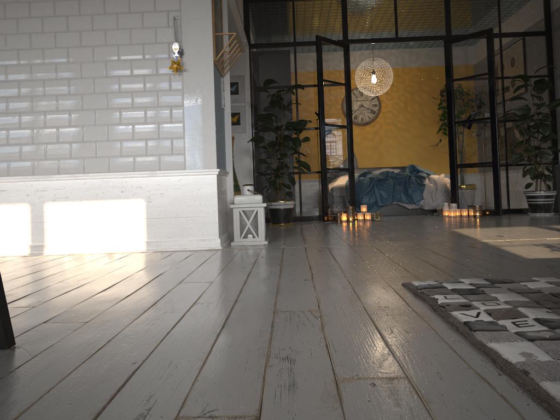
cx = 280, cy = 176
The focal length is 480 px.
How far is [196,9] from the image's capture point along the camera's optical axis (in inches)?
143

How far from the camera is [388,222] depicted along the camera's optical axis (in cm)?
558

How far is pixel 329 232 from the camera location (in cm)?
467

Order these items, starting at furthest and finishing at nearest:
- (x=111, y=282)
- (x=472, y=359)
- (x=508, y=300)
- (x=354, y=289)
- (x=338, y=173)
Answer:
(x=338, y=173) > (x=111, y=282) > (x=354, y=289) > (x=508, y=300) > (x=472, y=359)

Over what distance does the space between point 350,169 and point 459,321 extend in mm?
4935

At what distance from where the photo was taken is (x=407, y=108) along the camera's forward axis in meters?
9.03

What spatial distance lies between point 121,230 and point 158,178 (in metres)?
0.48

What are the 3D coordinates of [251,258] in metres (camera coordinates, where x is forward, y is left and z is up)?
(3.02, 0.18, -0.51)

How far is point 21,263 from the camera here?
3212 millimetres

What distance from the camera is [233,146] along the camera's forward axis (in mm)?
6058

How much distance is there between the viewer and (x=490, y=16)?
251 inches

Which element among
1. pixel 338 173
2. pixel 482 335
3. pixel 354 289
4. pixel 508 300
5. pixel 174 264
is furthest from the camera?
pixel 338 173

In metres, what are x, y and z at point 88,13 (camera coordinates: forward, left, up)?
(3.65, 1.44, 1.23)

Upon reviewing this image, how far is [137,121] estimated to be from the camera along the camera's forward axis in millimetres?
3619

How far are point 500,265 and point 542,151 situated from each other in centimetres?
386

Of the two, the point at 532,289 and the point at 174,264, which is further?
the point at 174,264

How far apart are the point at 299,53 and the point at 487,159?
2748mm

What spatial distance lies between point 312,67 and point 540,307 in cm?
526

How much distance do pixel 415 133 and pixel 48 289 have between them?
777 centimetres

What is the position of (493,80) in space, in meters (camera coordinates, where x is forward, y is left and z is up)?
(5.93, -2.61, 1.19)

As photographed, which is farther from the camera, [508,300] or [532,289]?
[532,289]

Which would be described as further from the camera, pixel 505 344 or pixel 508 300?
pixel 508 300

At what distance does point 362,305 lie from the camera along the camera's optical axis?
1738 mm
